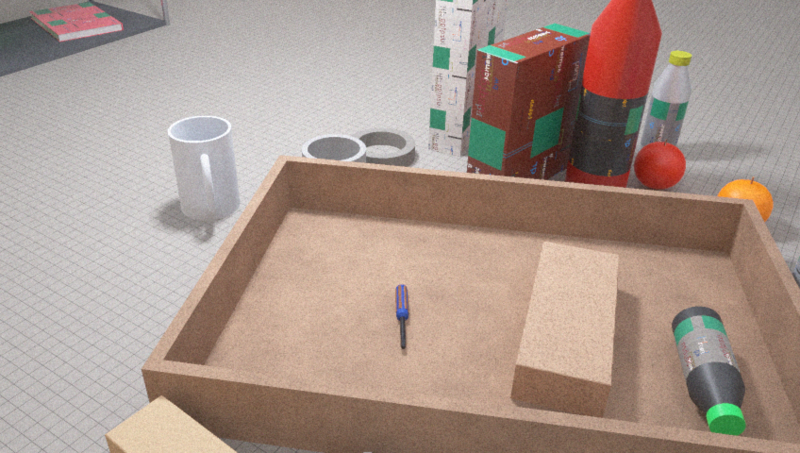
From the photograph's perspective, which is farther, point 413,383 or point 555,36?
point 555,36

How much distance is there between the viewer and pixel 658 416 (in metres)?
0.66

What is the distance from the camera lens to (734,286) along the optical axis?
0.83m

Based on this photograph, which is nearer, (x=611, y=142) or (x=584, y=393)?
(x=584, y=393)

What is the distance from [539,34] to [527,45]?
0.05 metres

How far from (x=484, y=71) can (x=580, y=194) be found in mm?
201

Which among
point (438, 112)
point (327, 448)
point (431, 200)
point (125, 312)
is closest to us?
point (327, 448)

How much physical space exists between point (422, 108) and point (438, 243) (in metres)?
0.43

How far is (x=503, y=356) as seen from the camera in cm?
71.8

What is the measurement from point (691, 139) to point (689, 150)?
46mm

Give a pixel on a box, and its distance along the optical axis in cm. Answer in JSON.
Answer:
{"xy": [526, 103], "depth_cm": 90.9}

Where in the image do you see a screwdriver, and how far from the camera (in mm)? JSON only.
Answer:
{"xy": [402, 310], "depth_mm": 754}

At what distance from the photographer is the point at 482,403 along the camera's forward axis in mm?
569

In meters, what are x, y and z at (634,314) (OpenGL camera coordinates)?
(0.262, -0.099, -0.778)

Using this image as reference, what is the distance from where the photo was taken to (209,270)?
70.9 centimetres

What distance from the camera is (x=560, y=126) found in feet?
3.28

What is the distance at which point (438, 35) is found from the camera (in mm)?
1006

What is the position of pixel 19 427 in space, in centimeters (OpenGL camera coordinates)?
(-34.5, -18.2, -63.0)

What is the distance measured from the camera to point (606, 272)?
30.14 inches
